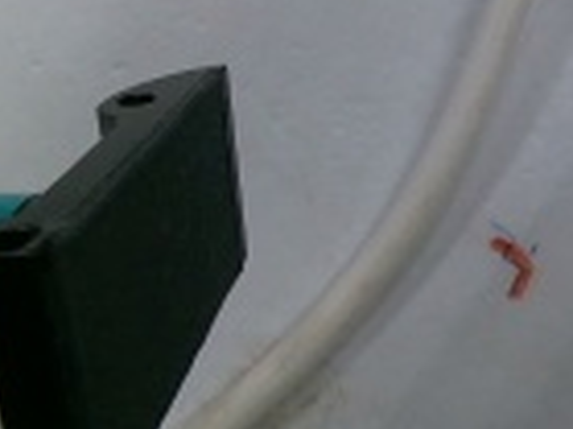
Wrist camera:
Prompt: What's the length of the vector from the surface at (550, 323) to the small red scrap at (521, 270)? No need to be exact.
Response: ~0.01 m

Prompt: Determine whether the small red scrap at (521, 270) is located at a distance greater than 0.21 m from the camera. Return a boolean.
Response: False

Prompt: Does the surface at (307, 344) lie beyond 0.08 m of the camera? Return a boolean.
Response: True

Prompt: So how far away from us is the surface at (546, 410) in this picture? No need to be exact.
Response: ~0.16 m

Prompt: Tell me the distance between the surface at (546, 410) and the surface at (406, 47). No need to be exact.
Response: ~0.07 m

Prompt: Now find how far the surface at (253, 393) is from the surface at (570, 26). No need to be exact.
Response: ~0.09 m

